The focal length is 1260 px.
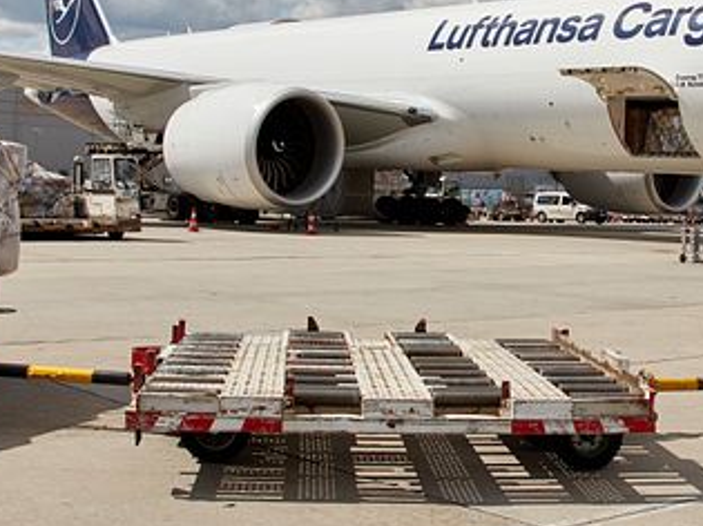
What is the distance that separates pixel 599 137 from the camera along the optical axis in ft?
76.0

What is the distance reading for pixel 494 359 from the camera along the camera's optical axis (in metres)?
7.18

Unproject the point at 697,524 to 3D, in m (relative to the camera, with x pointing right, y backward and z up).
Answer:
(1.46, -5.23, -1.12)

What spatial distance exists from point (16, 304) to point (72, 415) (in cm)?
519

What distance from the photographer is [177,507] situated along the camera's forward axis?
5567 millimetres

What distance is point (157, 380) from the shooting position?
20.7 feet

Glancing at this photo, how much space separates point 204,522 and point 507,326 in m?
6.45

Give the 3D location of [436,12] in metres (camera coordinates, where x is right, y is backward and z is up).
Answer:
(1.88, -27.90, 5.59)

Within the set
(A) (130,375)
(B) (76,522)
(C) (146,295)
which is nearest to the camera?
(B) (76,522)

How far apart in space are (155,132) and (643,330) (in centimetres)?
2293

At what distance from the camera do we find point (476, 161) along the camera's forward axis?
27.0 metres

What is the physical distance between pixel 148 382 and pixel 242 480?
66cm

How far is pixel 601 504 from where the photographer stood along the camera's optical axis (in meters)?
5.56

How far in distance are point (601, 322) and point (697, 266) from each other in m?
8.01

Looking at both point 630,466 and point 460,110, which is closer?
point 630,466

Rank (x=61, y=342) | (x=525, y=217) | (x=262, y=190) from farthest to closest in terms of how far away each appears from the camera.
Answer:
(x=525, y=217), (x=262, y=190), (x=61, y=342)

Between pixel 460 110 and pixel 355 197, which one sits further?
pixel 355 197

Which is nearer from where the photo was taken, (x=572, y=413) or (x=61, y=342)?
(x=572, y=413)

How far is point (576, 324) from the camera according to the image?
1172 centimetres

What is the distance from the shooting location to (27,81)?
28.9 meters

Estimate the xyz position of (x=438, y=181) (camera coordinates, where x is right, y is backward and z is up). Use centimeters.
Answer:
(219, -3158, 205)

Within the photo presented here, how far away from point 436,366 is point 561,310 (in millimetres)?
6136

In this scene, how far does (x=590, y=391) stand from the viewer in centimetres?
618
